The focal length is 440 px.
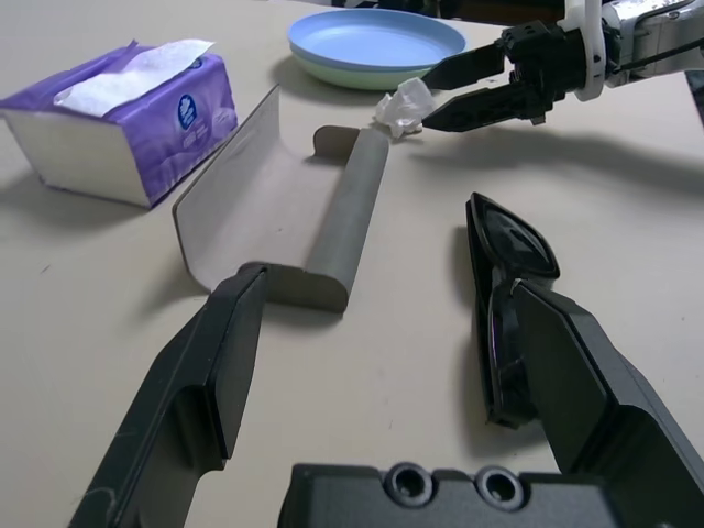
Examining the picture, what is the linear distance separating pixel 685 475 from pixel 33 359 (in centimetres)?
24.9

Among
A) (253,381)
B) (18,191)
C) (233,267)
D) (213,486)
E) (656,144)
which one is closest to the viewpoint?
(213,486)

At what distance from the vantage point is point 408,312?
0.23 m

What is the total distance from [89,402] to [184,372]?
0.482ft

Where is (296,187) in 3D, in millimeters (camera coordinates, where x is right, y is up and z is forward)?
(-40, 58, 316)

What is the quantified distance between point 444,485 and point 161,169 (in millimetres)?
288

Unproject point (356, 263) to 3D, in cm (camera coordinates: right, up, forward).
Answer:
(0.3, 0.2, 23.9)

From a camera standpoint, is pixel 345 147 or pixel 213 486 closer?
pixel 213 486

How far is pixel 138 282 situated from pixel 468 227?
19.8 cm

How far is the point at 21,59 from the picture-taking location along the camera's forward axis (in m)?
0.49

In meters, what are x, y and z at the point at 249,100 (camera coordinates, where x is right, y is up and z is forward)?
(-0.101, 0.165, 0.427)

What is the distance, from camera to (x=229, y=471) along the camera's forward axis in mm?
171

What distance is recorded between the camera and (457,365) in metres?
0.21

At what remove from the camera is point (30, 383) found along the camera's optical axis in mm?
198

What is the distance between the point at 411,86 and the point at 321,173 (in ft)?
0.38

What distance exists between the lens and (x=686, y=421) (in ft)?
0.62

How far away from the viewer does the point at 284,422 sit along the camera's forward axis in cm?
18.6

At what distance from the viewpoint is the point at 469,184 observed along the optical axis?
0.32 metres

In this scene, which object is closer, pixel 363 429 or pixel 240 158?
pixel 363 429

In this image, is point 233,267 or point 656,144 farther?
point 656,144

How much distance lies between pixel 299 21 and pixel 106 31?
0.928 ft

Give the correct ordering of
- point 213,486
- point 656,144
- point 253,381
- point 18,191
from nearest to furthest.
point 213,486 < point 253,381 < point 18,191 < point 656,144

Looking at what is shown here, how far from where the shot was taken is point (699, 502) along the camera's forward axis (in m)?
0.06
